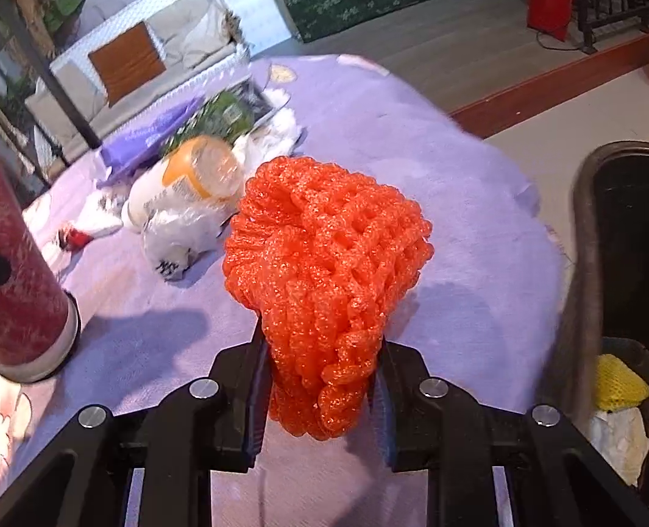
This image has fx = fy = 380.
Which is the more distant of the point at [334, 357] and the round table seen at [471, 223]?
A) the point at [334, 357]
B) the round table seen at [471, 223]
B
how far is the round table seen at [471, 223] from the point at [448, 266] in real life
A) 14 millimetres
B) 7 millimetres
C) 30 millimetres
C
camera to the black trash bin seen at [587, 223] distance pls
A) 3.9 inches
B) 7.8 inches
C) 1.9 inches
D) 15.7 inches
B
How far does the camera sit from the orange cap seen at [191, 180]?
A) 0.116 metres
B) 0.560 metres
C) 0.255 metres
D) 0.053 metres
C
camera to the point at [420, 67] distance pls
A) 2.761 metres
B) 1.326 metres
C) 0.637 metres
B
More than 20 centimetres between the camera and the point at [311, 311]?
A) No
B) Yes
A
